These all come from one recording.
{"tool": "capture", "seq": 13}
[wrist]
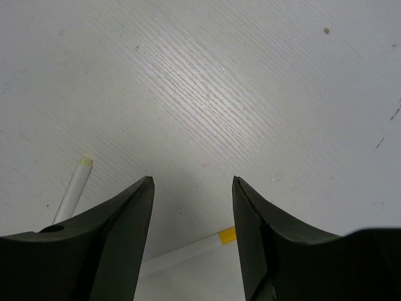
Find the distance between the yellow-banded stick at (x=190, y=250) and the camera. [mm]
256
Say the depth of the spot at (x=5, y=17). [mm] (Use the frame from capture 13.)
239
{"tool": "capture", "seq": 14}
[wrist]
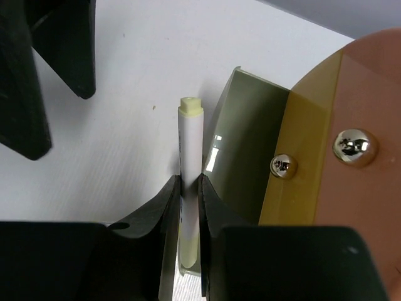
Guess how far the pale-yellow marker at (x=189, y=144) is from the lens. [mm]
126
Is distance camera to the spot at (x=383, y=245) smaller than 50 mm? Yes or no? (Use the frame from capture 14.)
no
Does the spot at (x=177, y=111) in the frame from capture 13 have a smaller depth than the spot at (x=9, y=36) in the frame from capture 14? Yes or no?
no
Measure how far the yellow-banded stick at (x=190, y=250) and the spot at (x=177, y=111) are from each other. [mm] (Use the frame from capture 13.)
136
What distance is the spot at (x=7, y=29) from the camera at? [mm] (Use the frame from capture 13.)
239
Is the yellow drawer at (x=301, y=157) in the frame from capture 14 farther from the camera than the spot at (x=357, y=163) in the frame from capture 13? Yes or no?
no
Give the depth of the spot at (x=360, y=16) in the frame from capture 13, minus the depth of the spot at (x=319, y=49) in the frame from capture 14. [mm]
-171
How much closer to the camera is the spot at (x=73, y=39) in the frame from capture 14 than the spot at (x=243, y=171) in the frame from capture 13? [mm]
87
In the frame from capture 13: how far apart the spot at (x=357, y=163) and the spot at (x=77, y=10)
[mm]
314
